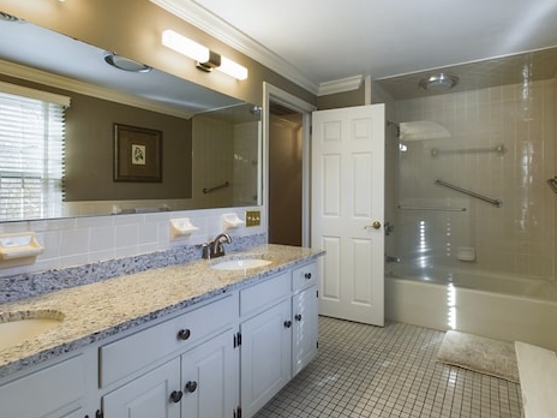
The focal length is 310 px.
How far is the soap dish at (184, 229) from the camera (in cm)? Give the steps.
Edge pixels: (169, 228), (198, 228)
True size ~ 16.4 cm
Apparent size = 198 - 169 = 29 px
Depth = focal length * true size / apparent size = 310 * 16.4 / 29 = 175.3 cm
